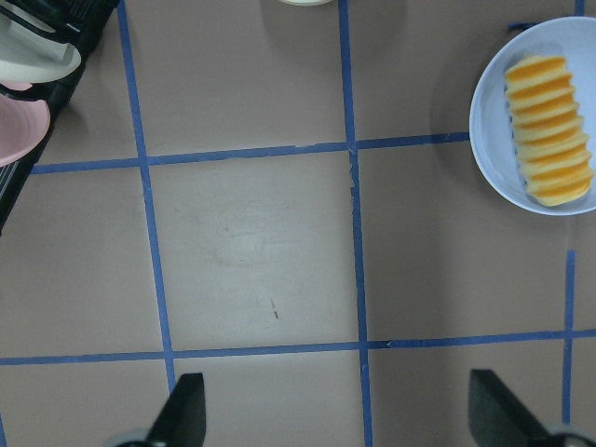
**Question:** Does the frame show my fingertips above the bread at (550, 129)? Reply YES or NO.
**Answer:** NO

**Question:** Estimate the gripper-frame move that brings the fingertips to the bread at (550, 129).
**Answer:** 0.234m to the right, then 0.121m up, then 0.286m forward

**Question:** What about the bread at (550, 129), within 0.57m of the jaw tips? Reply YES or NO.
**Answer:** YES

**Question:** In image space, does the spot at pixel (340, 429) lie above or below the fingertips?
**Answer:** below

